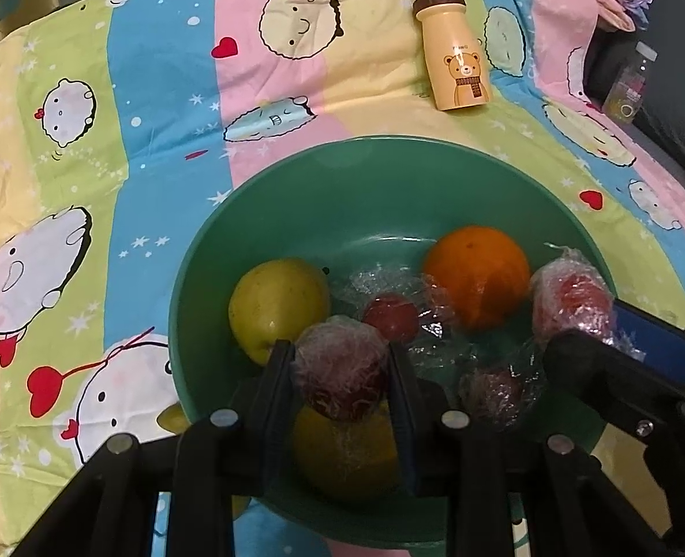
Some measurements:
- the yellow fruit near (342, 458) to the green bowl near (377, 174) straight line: 16.1 centimetres
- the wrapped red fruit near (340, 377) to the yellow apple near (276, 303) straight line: 7.2 centimetres
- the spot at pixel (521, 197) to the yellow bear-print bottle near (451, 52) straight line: 23.2 centimetres
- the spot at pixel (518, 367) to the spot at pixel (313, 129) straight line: 29.6 centimetres
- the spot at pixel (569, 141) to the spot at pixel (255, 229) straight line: 39.2 centimetres
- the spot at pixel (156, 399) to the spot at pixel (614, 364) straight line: 22.3 centimetres
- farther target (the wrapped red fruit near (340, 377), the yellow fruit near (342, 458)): the yellow fruit
